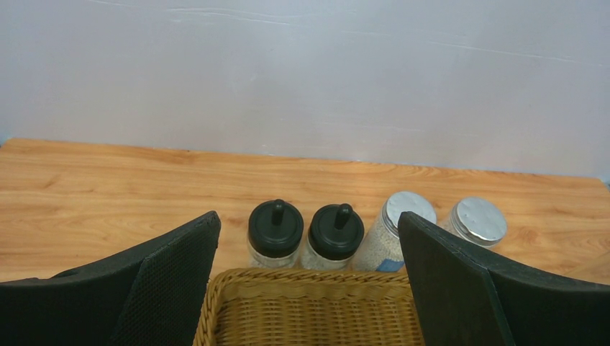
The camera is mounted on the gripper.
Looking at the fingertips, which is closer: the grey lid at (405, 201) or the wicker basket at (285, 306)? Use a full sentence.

Of the grey lid at (405, 201) and the wicker basket, the one closer to the gripper's fingertips is the grey lid.

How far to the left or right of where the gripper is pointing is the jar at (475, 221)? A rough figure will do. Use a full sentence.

Compared with the fingertips, the jar at (475, 221) sits off to the side by 178mm to the right.

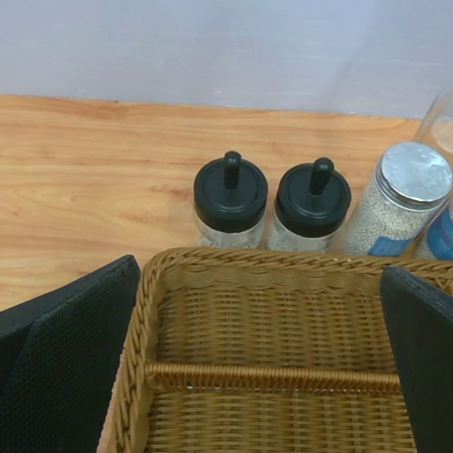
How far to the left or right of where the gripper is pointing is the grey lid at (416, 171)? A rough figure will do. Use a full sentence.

Compared with the fingertips, the grey lid at (416, 171) sits off to the side by 118mm to the right.

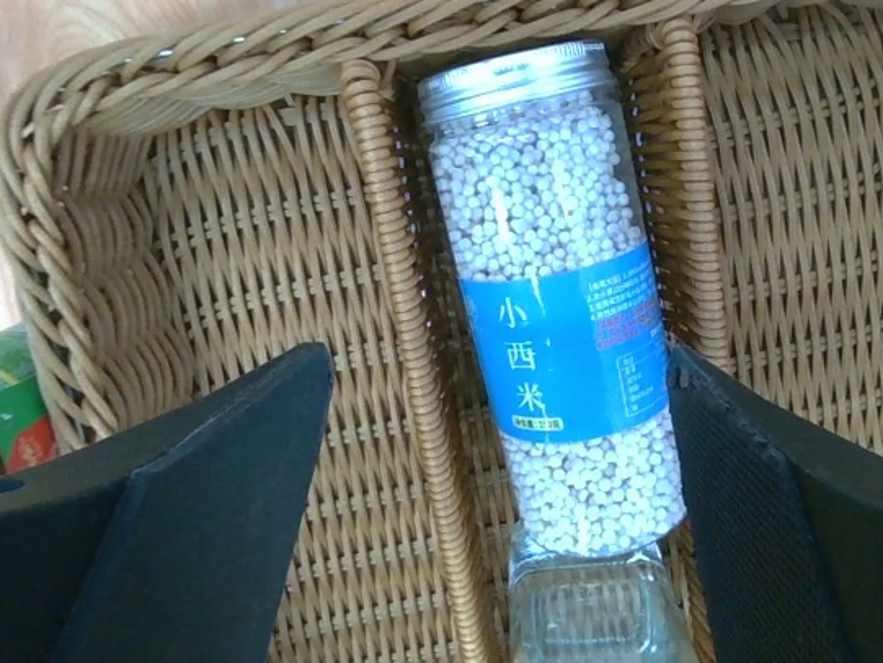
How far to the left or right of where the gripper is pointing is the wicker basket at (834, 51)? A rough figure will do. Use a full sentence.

Compared with the fingertips, the wicker basket sits off to the side by 114mm to the right.

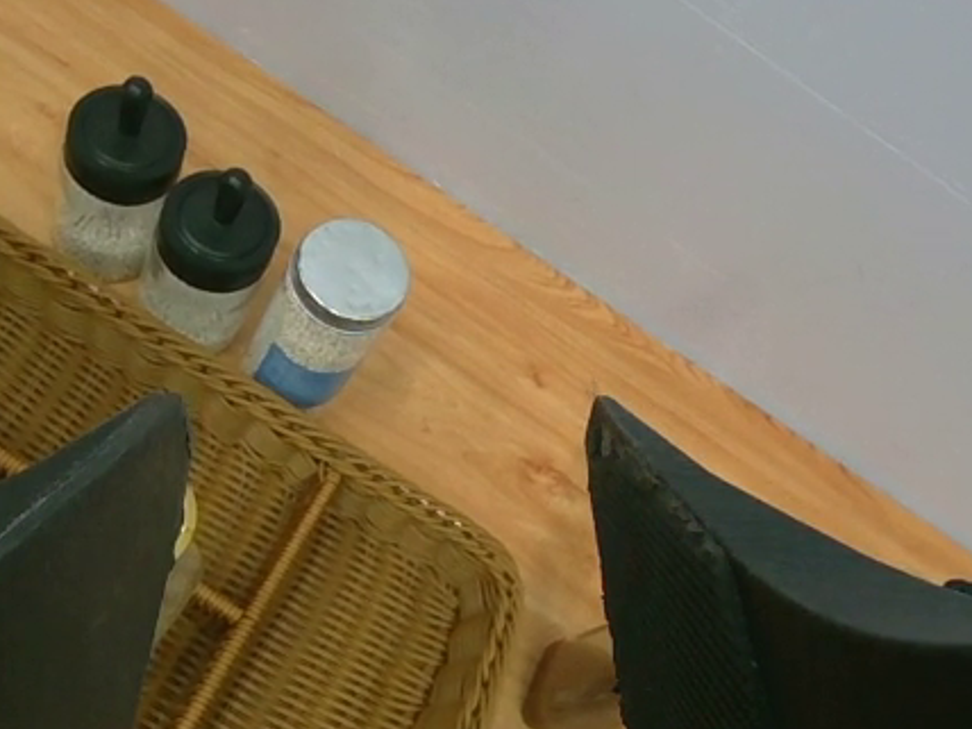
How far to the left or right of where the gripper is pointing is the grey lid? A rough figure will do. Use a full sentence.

Compared with the fingertips, the grey lid sits off to the side by 24mm to the left.

